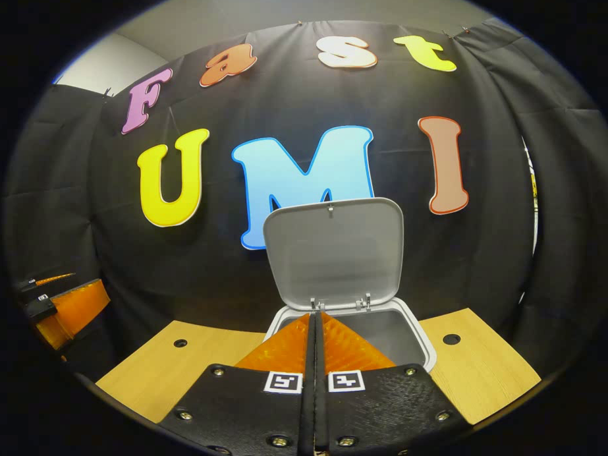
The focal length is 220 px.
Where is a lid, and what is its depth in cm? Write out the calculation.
Pixel: (334, 239)
Opposite edges: (269, 261), (402, 248)
Size in pixels = sqrt((402 - 269)^2 + (261 - 248)^2) = 134 px
Actual size ≈ 18.6 cm
Depth = focal length * actual size / size in pixels = 220 * 18.6 / 134 = 30.5 cm
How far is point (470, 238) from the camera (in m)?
0.51
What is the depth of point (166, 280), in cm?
62.4
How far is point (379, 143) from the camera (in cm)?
44.4
